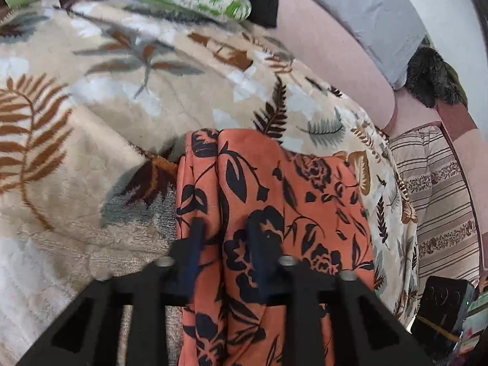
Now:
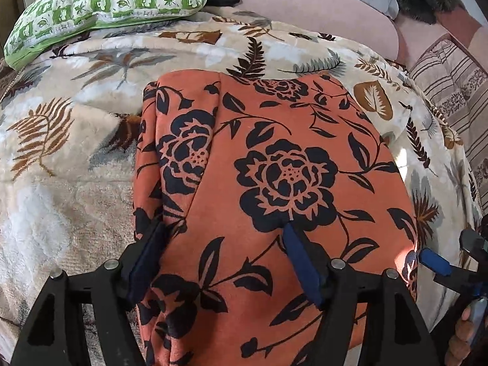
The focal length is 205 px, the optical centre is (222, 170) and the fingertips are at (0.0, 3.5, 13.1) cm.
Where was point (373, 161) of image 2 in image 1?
[361, 260]
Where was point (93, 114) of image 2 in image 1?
[106, 137]
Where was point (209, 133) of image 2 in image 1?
[281, 241]
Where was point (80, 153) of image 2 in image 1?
[85, 194]
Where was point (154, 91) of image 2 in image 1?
[214, 149]
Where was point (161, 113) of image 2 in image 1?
[236, 197]
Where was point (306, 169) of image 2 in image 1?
[328, 271]
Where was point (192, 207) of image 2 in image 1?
[265, 315]
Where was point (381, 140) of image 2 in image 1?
[370, 240]
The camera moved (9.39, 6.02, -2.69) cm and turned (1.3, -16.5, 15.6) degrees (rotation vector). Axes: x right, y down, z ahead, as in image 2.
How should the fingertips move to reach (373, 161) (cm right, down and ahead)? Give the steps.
In image 1: (361, 260)
Lens distortion: too large to triangulate
Depth ~ 14.6 cm
Right of the camera ~ 13.4 cm
Down from the camera ~ -0.8 cm
From the fingertips = (right, down, depth) - fingertips = (13.4, -0.8, 14.6) - (0.0, 3.5, 13.1) = (13.4, -4.3, 1.5) cm
Between the fingers? no
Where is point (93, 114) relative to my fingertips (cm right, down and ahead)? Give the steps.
In image 1: (106, 137)
Lens distortion: too large to triangulate
Depth ~ 19.5 cm
Right of the camera ~ -14.9 cm
Down from the camera ~ -6.5 cm
From the fingertips = (right, down, depth) - fingertips = (-14.9, -6.5, 19.5) - (0.0, 3.5, 13.1) = (-14.9, -10.0, 6.4) cm
Between the fingers? no
